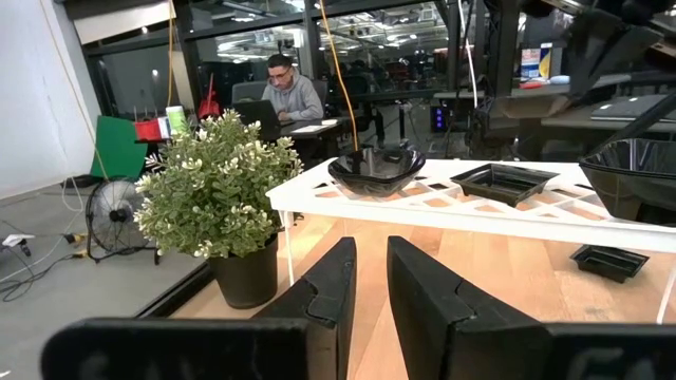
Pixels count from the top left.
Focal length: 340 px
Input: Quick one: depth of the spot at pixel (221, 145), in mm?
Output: roughly 330 mm
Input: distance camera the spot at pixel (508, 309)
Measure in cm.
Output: roughly 6.2 cm
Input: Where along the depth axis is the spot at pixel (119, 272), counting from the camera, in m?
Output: roughly 2.361 m
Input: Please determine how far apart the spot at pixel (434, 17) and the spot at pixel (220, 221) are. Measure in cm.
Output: roughly 363.6 cm
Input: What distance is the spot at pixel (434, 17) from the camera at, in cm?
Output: roughly 333.1 cm
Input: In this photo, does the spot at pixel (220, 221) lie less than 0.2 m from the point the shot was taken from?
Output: no
